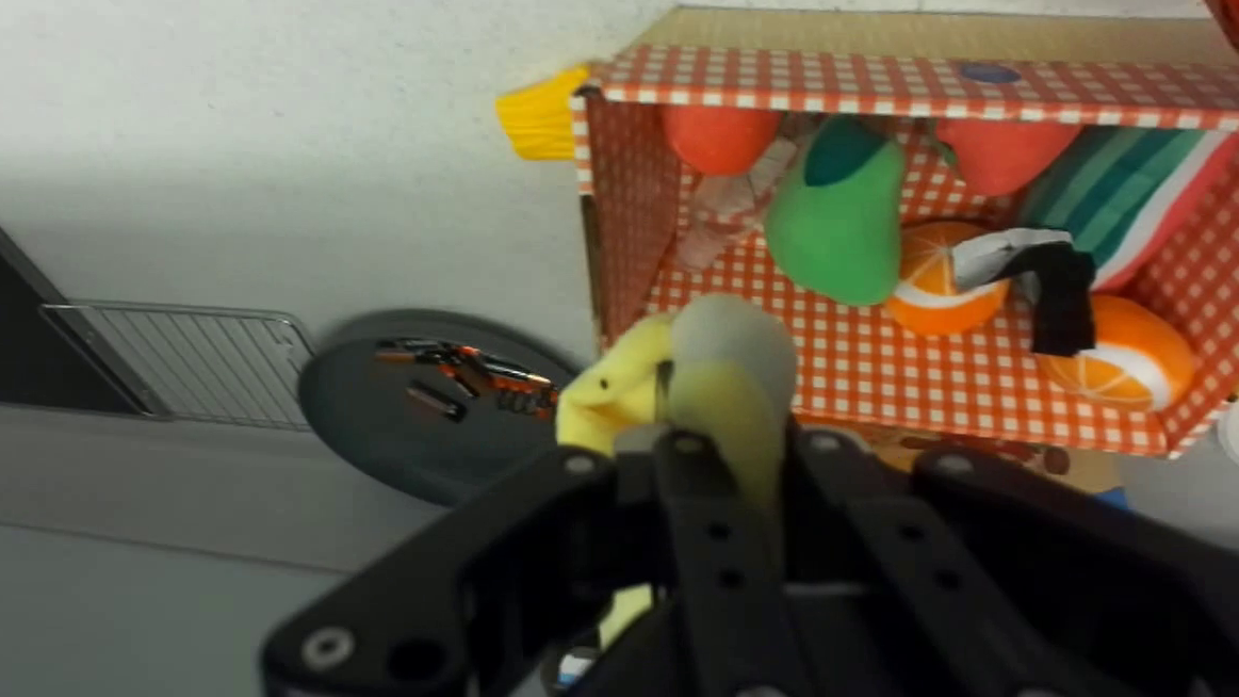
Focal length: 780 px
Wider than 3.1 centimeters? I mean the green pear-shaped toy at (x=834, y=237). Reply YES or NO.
YES
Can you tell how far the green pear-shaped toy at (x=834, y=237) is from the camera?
The camera is 32.3 centimeters from the green pear-shaped toy at (x=834, y=237).
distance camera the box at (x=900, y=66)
I'd estimate 26.7 centimeters.
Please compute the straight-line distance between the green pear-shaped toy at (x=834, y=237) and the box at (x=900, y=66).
Straight line: 7.7 centimeters.
